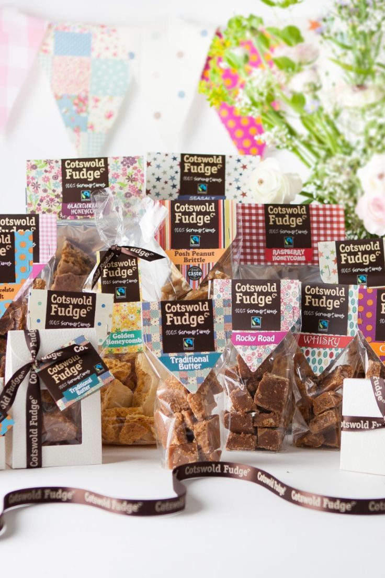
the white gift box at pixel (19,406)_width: 9.4 cm
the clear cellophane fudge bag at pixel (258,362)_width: 7.4 cm
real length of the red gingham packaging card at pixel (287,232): 12.5 cm
